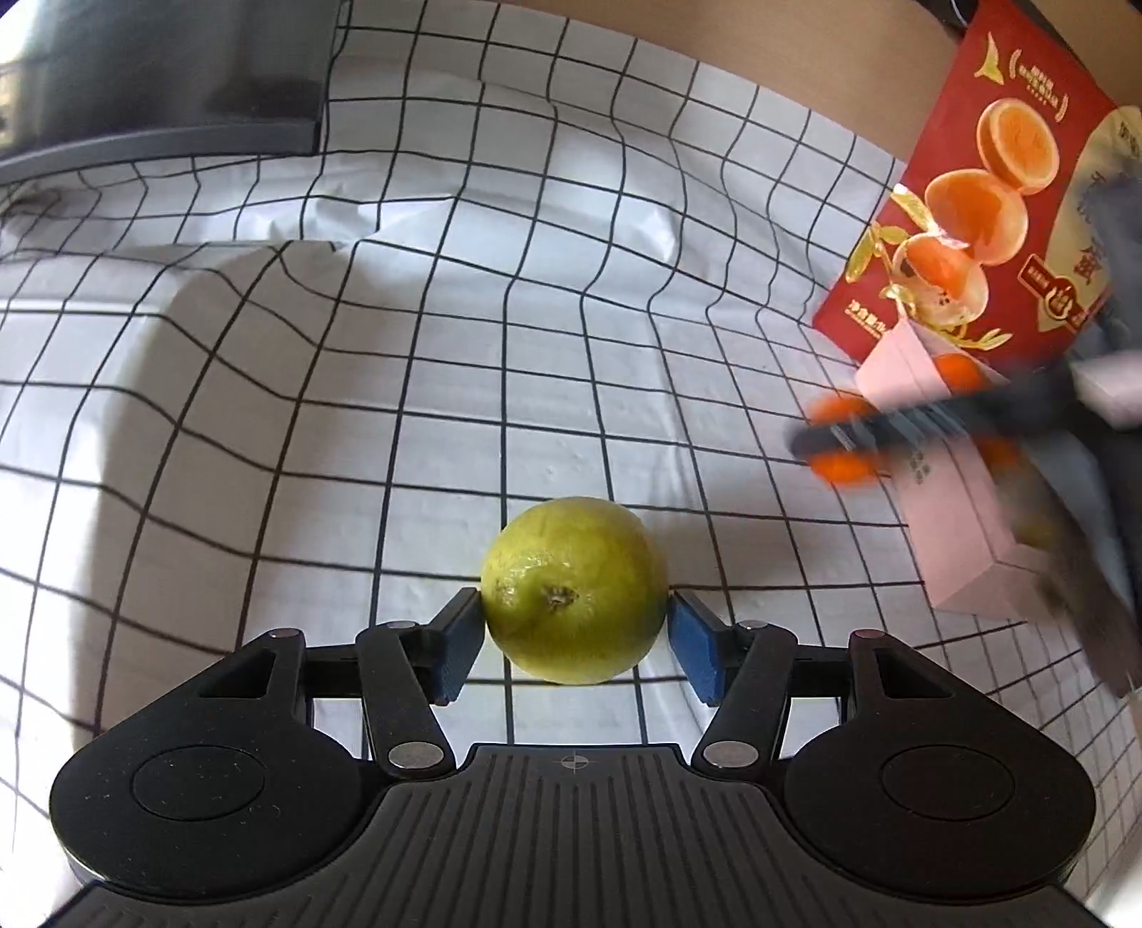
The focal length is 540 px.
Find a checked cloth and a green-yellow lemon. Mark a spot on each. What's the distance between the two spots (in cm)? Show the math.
Checked cloth: pixel (356, 356), depth ≈ 24.2 cm
Green-yellow lemon: pixel (574, 588), depth ≈ 12.6 cm
Difference in the image plane ≈ 13.5 cm
Depth difference = 24.2 − 12.6 = 11.6 cm
Straight-line distance = √(difference in the image plane² + depth difference²) = √(13.5² + 11.6²) = 17.8 cm
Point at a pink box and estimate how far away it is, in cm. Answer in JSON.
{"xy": [957, 515], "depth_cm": 24.2}
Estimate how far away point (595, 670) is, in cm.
13.3
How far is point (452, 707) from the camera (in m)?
0.160
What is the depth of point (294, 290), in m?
0.235
